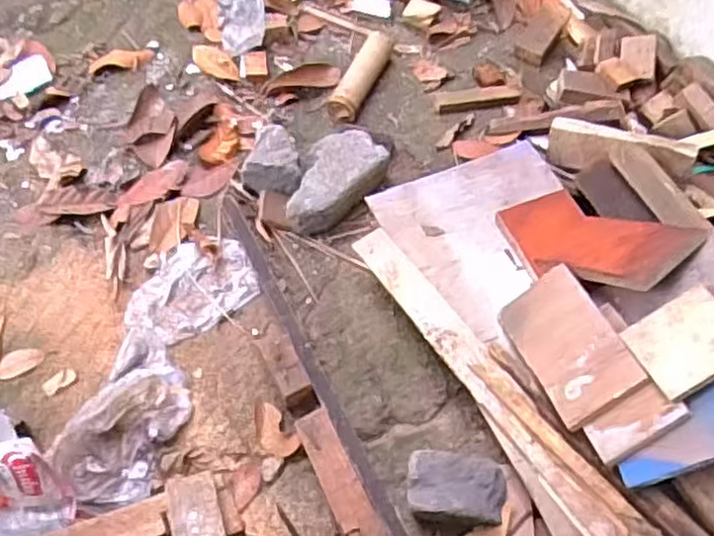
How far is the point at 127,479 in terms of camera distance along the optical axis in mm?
898

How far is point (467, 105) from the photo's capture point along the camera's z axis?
4.005 ft

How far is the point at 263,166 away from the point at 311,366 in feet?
1.05

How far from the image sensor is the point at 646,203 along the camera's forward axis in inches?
37.51

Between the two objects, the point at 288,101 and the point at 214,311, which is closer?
the point at 214,311

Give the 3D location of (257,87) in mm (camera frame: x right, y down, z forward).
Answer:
(-170, -309, 1225)

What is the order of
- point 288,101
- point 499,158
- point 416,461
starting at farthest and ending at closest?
point 288,101 > point 499,158 > point 416,461

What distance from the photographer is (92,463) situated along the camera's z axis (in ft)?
2.92

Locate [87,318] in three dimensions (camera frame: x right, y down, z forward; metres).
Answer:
(-0.383, 0.072, 1.019)

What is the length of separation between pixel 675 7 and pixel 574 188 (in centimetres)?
39.0

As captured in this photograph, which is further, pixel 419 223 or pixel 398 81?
pixel 398 81

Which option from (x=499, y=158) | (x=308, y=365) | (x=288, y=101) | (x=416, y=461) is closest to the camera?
(x=416, y=461)

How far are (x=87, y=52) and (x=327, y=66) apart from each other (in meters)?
0.42

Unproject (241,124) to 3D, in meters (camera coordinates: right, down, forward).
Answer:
(-0.189, -0.236, 1.175)

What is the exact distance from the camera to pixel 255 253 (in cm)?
106.0

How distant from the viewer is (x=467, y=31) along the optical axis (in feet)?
4.27

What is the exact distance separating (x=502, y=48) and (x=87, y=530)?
102.9cm

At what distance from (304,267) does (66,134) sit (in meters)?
0.46

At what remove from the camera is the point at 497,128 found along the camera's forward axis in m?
1.19

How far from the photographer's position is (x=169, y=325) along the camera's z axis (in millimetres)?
1013

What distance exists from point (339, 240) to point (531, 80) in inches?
18.02

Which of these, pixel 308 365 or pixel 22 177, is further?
pixel 22 177

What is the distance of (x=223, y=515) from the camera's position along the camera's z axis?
2.088ft
